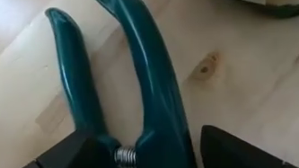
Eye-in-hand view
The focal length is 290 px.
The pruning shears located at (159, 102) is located 2.0 centimeters from the end effector's fingertips.
